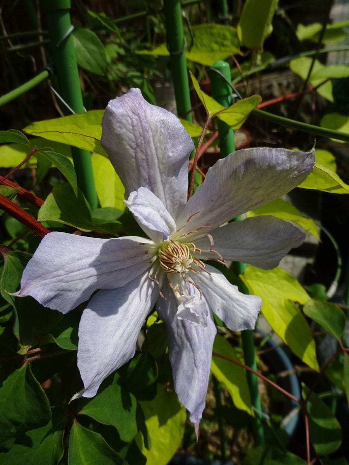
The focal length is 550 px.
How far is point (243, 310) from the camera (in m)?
0.239
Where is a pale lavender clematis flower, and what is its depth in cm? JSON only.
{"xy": [167, 249], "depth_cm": 23.7}
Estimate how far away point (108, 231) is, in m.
0.245
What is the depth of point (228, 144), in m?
0.293
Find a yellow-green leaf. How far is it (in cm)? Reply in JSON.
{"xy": [283, 309], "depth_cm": 30.9}
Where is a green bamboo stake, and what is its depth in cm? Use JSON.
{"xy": [229, 147], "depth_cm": 29.4}
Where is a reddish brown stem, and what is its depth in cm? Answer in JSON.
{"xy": [258, 375], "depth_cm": 31.9}
